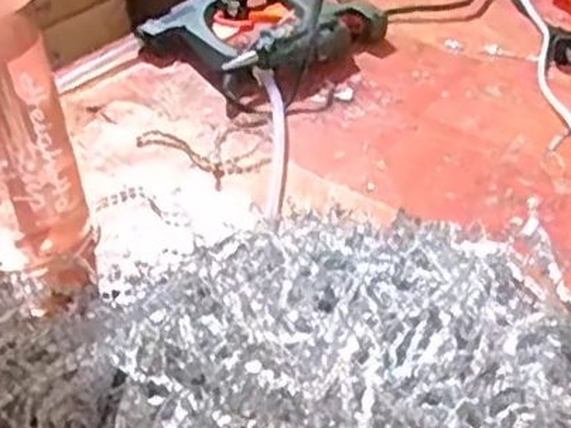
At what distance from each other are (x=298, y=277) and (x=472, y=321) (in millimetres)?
73

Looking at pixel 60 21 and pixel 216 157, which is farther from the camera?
pixel 60 21

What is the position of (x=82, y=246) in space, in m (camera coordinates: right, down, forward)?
(-0.112, 0.018, 0.467)

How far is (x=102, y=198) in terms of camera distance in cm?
50.1

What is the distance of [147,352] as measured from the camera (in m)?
0.318

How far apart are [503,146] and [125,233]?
235 millimetres

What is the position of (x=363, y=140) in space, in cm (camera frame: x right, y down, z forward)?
(5.0, -4.7, 54.0)

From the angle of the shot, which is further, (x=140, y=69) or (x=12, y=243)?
(x=140, y=69)

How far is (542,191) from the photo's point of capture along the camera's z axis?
480 mm

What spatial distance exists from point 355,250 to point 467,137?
0.619 feet

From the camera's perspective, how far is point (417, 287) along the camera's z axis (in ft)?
1.144

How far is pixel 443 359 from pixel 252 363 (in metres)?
0.075

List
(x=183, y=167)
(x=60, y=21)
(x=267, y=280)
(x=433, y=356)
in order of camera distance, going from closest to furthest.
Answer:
(x=433, y=356) → (x=267, y=280) → (x=183, y=167) → (x=60, y=21)

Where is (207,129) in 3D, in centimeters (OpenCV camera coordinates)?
(-5.2, -5.6, 55.8)

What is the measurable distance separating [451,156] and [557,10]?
0.738 feet

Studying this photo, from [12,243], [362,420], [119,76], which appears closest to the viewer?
[362,420]

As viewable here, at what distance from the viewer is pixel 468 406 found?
303 millimetres

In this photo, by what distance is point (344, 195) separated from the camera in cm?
49.1

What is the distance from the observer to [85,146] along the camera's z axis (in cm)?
55.2

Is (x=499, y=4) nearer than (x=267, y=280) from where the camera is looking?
No

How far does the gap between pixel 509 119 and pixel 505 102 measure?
0.022 m

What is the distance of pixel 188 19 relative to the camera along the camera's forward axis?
0.651m

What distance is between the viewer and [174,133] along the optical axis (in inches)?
22.00
